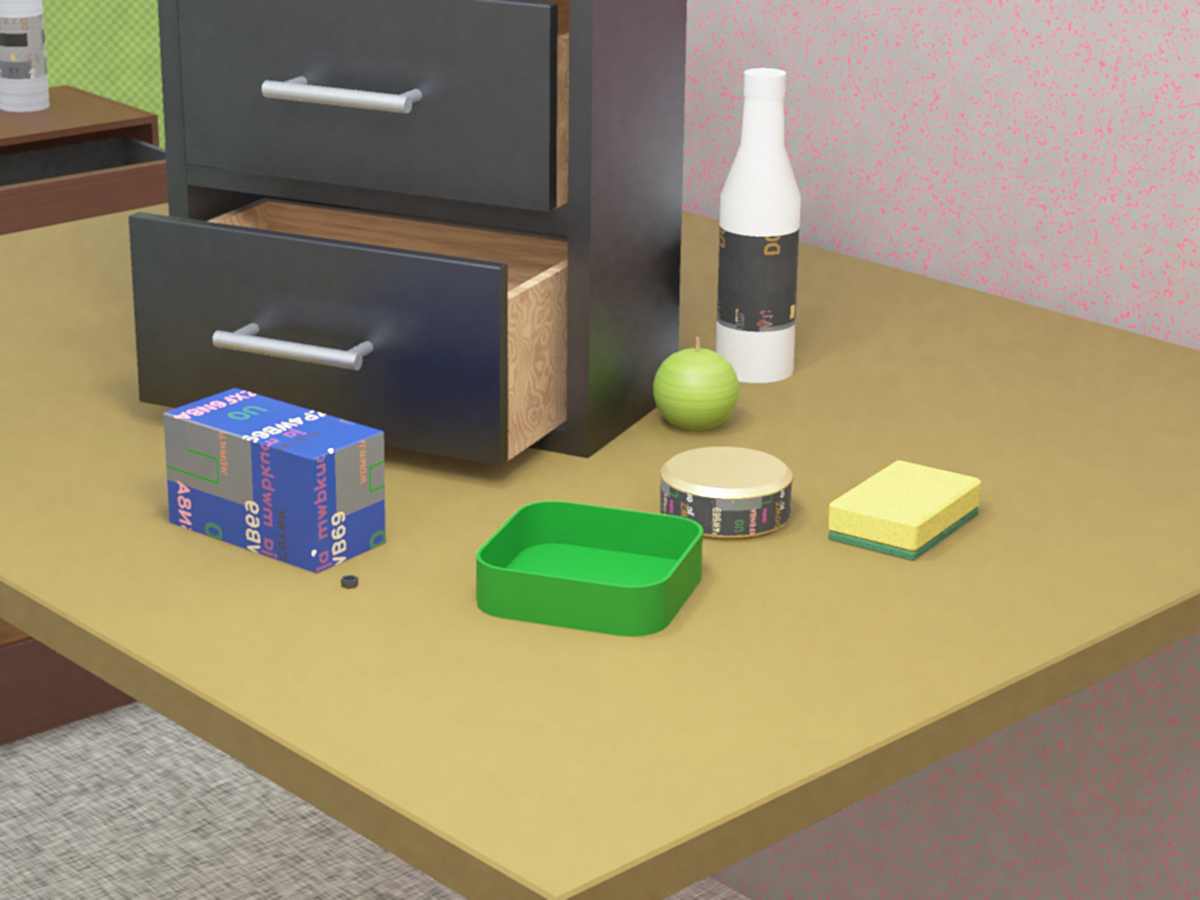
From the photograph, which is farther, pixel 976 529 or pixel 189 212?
pixel 189 212

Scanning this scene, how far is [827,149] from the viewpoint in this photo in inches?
84.00

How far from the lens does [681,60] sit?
5.475 feet

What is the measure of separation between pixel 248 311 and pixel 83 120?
1.318 meters

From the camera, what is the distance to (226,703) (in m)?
1.271

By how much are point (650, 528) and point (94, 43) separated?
3.929 metres

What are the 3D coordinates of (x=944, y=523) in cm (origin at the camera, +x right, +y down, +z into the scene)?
(21.9, 4.7, 149.2)

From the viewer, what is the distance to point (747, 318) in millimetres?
1770

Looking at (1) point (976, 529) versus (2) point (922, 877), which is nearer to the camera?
(1) point (976, 529)

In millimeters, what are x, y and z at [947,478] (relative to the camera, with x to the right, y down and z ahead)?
(226, 19, 1529)

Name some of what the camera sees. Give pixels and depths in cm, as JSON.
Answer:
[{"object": "can", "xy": [727, 491], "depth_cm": 148.1}, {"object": "box", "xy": [276, 479], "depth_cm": 143.4}]

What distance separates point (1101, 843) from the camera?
6.851ft

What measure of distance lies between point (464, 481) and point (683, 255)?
23.26 inches

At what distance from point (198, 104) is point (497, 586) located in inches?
19.15

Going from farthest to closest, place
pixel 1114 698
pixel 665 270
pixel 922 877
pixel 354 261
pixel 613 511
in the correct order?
pixel 922 877
pixel 1114 698
pixel 665 270
pixel 354 261
pixel 613 511

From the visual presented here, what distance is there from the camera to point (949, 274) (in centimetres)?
206.4

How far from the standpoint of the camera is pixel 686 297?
6.543ft

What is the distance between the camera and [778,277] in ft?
5.776
